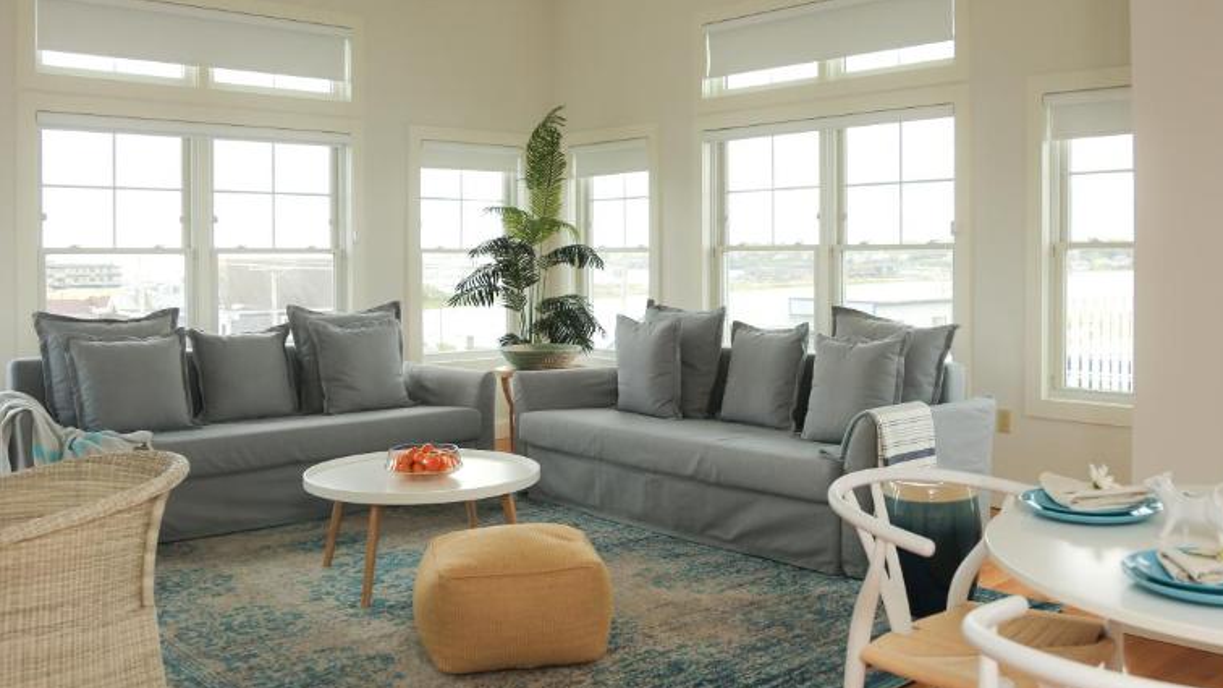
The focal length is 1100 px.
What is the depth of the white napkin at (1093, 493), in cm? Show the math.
Endpoints: (1038, 484), (1149, 497)
Real span ≈ 22.3 cm
Span in pixels = √((1149 − 1038)² + (497 − 484)²) = 112 px
Depth = focal length × real span / span in pixels = 1100 × 22.3 / 112 = 219.0 cm
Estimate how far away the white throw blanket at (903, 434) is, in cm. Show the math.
Endpoints: (875, 433), (936, 433)
Real span ≈ 22.8 cm
Span in pixels = 936 − 875 = 61 px
Depth = focal length × real span / span in pixels = 1100 × 22.8 / 61 = 411.1 cm
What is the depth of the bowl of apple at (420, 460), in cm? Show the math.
Endpoints: (388, 462), (461, 458)
Real span ≈ 28.2 cm
Span in pixels = √((461 − 388)² + (462 − 458)²) = 73 px
Depth = focal length × real span / span in pixels = 1100 × 28.2 / 73 = 424.9 cm
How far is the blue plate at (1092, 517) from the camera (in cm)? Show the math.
Endpoints: (1021, 500), (1160, 510)
Real span ≈ 27.2 cm
Span in pixels = √((1160 − 1021)² + (510 − 500)²) = 139 px
Depth = focal length × real span / span in pixels = 1100 × 27.2 / 139 = 215.3 cm
